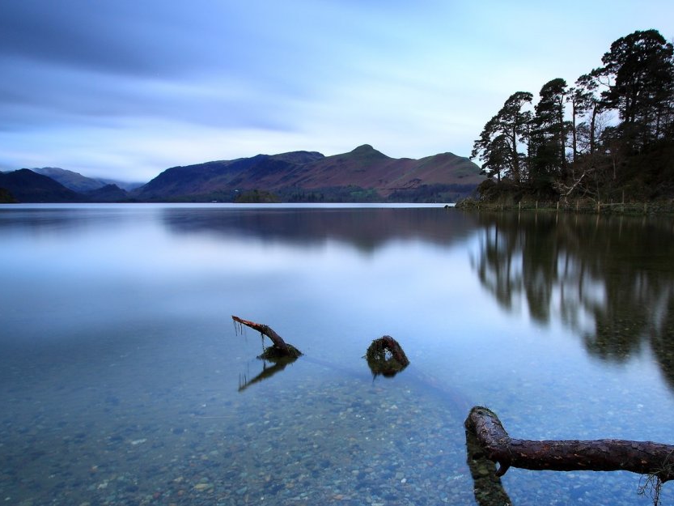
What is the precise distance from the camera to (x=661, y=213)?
4046cm

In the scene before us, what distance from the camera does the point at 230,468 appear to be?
171 inches

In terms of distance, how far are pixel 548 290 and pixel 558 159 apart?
55.1 metres

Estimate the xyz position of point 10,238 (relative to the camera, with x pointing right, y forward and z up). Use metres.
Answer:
(-23.13, 31.86, 1.03)

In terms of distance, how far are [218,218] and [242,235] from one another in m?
29.9

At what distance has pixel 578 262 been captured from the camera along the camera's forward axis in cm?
1662

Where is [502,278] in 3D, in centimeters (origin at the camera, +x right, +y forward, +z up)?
(574, 1450, -87)

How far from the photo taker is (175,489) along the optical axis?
4069 millimetres

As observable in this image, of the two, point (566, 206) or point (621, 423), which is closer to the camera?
point (621, 423)

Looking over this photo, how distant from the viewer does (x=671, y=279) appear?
12.9 m

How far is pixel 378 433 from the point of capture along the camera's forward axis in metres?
4.94

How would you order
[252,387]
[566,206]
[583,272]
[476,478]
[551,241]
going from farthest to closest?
[566,206]
[551,241]
[583,272]
[252,387]
[476,478]

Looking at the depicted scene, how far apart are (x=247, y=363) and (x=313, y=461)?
319cm

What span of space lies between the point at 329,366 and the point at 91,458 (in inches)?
138

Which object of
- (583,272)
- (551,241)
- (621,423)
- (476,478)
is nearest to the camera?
(476,478)

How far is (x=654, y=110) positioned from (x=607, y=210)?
14.4 meters

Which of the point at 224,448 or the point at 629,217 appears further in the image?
the point at 629,217

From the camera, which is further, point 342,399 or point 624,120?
point 624,120

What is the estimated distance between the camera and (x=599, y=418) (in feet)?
16.4

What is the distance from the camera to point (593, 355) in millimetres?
7084

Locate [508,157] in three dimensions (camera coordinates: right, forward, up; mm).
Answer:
(27856, 68011, 15490)

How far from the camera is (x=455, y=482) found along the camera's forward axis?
13.2 ft

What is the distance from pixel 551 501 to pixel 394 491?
1.39 meters
